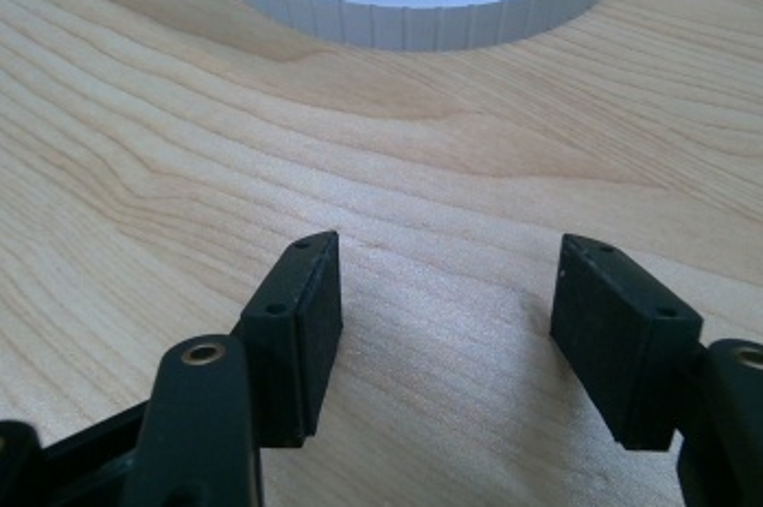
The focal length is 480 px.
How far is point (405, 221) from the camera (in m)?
0.123
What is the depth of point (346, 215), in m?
0.123
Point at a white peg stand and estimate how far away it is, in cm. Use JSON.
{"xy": [390, 20], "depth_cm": 14.8}
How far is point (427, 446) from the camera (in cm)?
9.6
